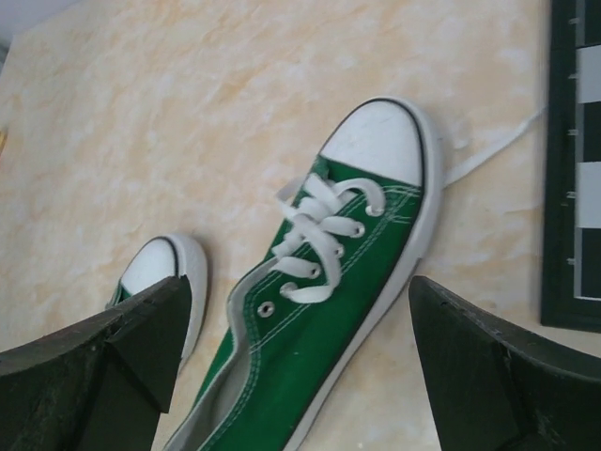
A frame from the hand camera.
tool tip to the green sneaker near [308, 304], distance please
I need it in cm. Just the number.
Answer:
9.0
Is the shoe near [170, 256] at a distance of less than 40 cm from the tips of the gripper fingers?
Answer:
yes
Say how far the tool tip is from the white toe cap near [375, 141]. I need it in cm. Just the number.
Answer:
13.2
